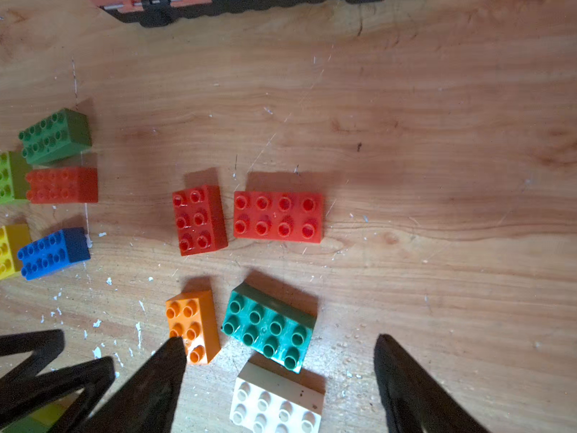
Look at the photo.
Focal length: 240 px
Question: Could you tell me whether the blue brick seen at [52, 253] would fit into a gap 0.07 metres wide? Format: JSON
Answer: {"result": true}

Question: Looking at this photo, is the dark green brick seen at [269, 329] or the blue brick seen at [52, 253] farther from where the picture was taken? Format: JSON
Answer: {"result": "blue brick"}

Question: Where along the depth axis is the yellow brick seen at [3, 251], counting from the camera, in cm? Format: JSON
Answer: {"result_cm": 25.8}

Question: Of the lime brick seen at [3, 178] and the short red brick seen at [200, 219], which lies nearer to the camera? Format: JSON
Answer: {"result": "short red brick"}

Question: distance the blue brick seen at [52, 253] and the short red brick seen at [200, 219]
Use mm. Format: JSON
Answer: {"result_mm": 172}

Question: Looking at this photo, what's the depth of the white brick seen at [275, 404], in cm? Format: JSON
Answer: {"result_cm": 17.1}

